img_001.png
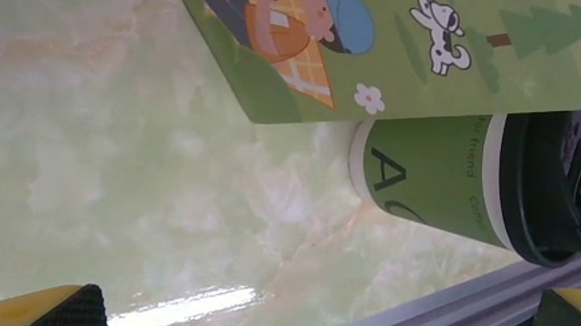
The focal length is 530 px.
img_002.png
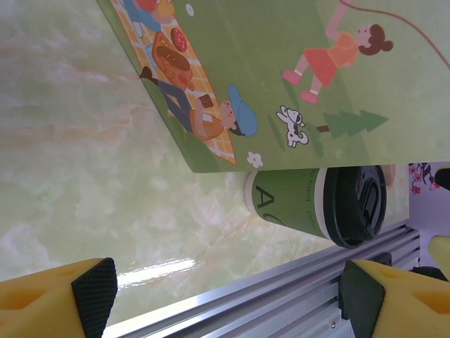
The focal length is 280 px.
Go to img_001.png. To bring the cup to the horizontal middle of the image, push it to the left.
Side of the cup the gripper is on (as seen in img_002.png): left
